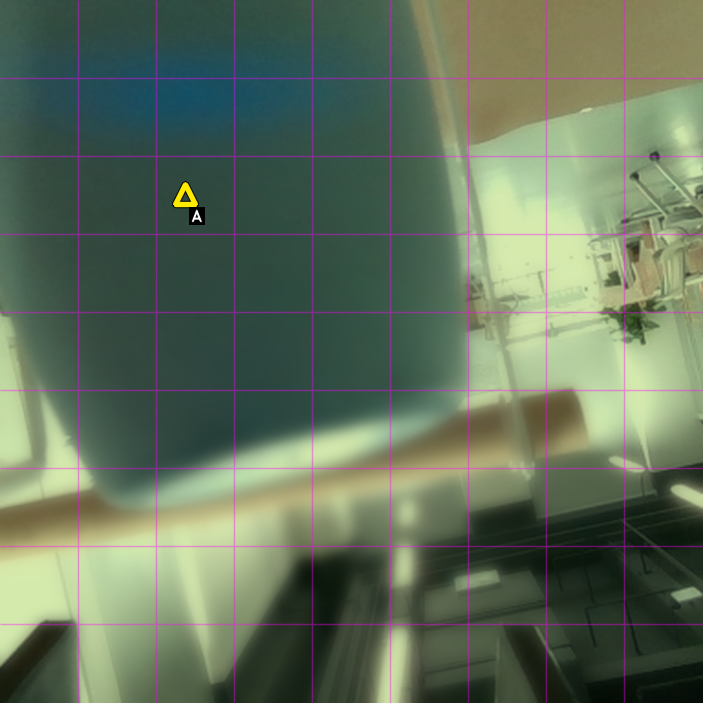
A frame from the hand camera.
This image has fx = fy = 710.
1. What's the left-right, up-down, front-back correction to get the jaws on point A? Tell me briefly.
Should be 0.9 cm left, 9.0 cm up and 6.8 cm back.
